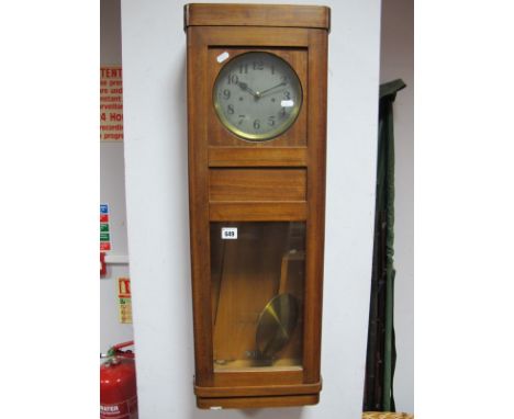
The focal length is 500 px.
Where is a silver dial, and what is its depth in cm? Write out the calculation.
Location: (257, 95)
Opposite edges: (228, 61), (286, 129)
Apparent size = √((286 - 228)² + (129 - 61)²) = 89 px
True size ≈ 18.7 cm
Depth = focal length · true size / apparent size = 500 · 18.7 / 89 = 105.1 cm
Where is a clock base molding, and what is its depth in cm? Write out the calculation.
Location: (257, 396)
Opposite edges: (197, 398), (319, 394)
Apparent size = √((319 - 197)² + (398 - 394)²) = 122 px
True size ≈ 26.6 cm
Depth = focal length · true size / apparent size = 500 · 26.6 / 122 = 109.0 cm
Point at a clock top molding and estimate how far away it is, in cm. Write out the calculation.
Location: (257, 15)
Opposite edges: (183, 14), (330, 17)
Apparent size = √((330 - 183)² + (17 - 14)²) = 147 px
True size ≈ 29.3 cm
Depth = focal length · true size / apparent size = 500 · 29.3 / 147 = 99.7 cm
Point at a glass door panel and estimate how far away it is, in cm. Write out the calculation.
Location: (257, 294)
Opposite edges: (257, 367), (259, 222)
Apparent size = √((259 - 257)² + (367 - 222)²) = 145 px
True size ≈ 32.9 cm
Depth = focal length · true size / apparent size = 500 · 32.9 / 145 = 113.4 cm
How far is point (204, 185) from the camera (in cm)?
103.7
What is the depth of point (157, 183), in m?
1.181
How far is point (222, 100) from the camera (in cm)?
105.0
